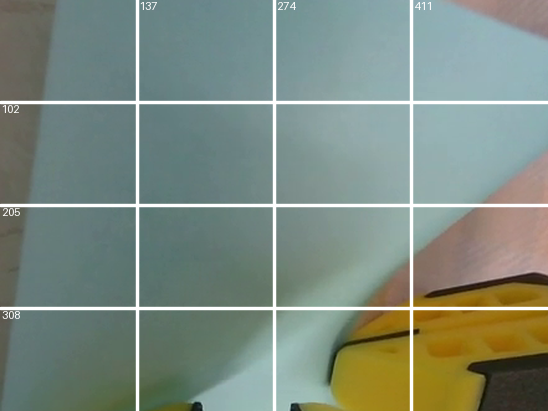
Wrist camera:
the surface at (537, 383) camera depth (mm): 102
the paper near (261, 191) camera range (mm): 89
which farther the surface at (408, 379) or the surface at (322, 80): surface at (408, 379)
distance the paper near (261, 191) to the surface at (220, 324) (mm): 26
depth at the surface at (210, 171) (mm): 80
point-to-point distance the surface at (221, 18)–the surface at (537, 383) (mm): 94
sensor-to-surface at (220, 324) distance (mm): 91
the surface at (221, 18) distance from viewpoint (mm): 74
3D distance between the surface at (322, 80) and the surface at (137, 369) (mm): 60
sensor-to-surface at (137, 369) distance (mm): 79
